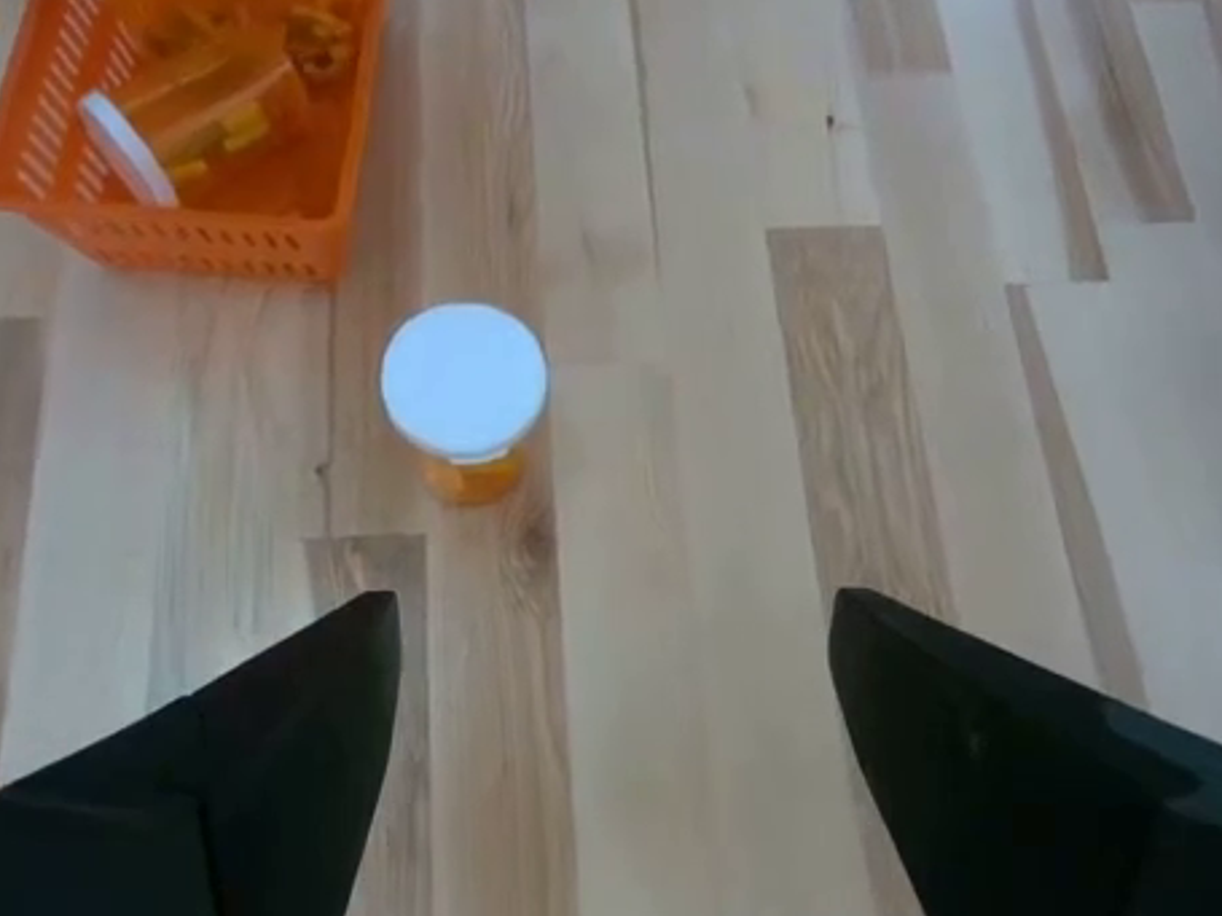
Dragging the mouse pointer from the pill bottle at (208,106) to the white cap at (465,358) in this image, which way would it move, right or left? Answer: right
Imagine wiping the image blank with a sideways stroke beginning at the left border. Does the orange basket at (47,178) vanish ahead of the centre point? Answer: yes
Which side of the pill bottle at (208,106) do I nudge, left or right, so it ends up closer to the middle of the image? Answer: left
